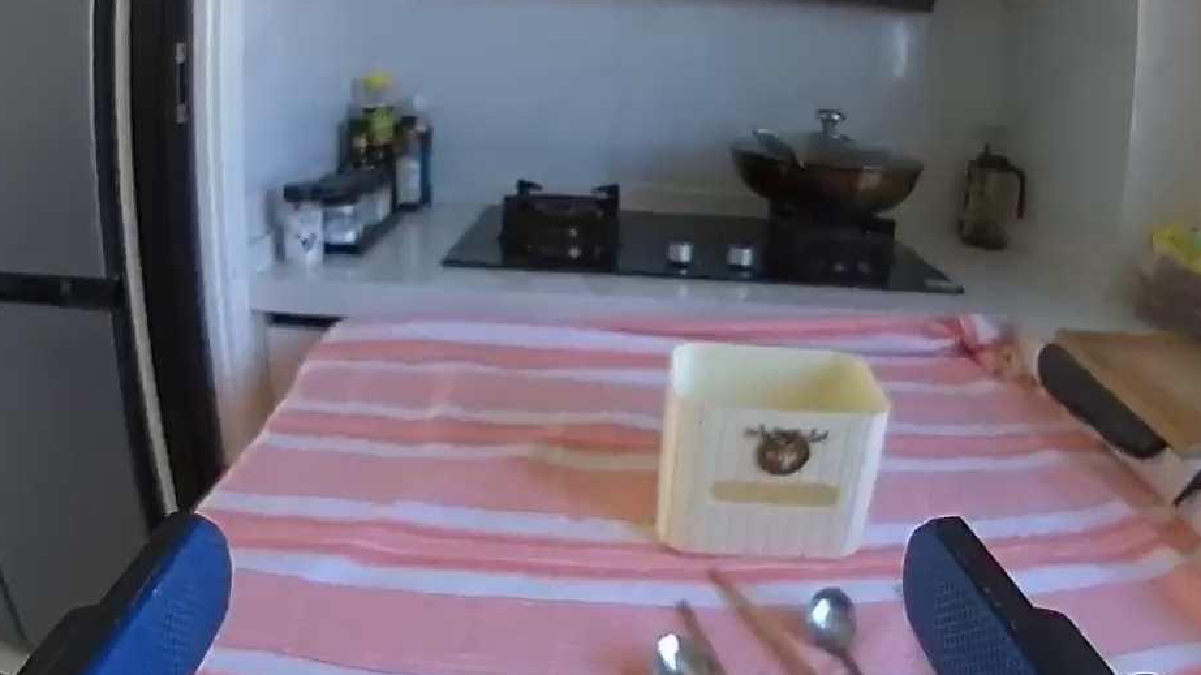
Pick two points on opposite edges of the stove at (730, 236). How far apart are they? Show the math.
Real size ≈ 70.6 cm
Edges: (475, 222), (906, 247)
Size in the image = √((906 − 475)² + (247 − 222)²) = 432 px
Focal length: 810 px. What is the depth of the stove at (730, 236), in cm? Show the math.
Depth = focal length × real size / size in the image = 810 × 70.6 / 432 = 132.4 cm
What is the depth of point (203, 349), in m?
0.984
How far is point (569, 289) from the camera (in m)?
1.032
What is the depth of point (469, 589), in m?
0.527
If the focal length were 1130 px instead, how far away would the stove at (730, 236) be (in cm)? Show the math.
Depth = focal length × real size / size in the image = 1130 × 70.6 / 432 = 184.7 cm
